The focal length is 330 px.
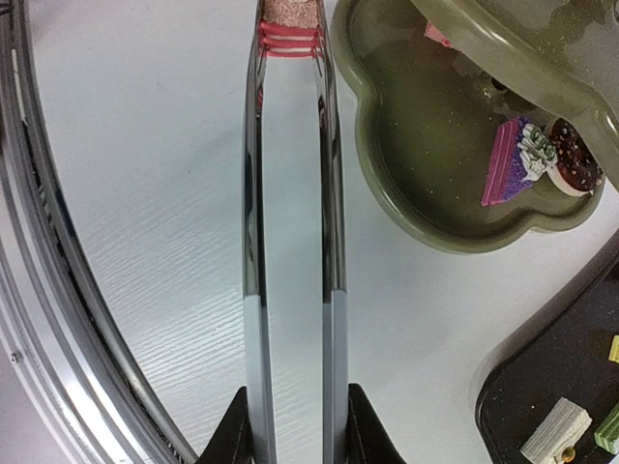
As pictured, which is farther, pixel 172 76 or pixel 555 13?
pixel 172 76

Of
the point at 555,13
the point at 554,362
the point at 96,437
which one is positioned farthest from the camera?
the point at 554,362

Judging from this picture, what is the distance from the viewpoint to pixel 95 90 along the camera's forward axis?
0.222m

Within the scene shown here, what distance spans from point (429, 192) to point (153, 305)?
0.692ft

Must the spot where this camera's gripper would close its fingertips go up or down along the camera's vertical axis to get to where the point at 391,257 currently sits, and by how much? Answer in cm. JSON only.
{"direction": "up", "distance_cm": 3.5}

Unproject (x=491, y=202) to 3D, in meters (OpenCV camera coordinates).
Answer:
(0.133, -0.021, 0.209)

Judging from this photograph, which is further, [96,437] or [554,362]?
[554,362]

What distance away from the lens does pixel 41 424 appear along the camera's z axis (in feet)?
0.634

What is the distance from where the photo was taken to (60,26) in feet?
0.734

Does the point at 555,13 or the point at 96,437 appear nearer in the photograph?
the point at 555,13

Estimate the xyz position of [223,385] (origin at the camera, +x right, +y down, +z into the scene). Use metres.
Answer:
(-0.056, 0.109, 0.215)

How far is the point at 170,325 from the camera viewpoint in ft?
0.710

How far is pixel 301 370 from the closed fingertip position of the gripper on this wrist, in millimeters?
131

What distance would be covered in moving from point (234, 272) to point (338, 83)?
154mm

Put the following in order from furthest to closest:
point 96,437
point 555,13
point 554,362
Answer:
point 554,362, point 96,437, point 555,13

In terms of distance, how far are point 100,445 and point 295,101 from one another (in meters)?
0.311

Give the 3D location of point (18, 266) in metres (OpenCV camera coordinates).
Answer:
(-0.232, 0.027, 0.202)

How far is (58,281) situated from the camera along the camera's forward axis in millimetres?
211

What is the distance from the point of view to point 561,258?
8.95 inches

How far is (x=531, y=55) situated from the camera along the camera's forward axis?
0.081 metres

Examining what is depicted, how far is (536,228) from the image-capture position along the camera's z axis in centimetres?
21.9

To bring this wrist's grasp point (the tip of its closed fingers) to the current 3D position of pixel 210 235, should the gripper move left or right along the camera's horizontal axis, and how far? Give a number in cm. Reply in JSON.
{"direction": "left", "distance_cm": 6.2}

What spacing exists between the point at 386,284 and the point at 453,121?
0.133 metres

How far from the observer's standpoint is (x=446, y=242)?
0.690 feet

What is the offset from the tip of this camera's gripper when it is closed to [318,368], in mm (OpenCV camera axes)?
(12, 42, 124)

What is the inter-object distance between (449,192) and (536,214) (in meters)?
0.078

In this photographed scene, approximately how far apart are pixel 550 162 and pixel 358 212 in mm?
149
